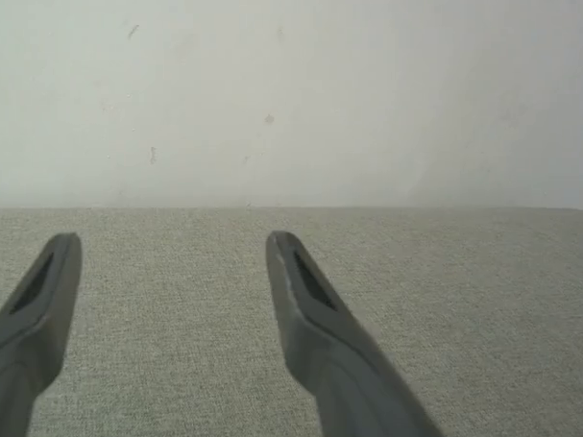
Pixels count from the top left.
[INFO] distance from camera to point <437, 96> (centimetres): 58.5
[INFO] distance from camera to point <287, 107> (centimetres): 52.2
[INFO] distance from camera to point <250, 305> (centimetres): 29.0
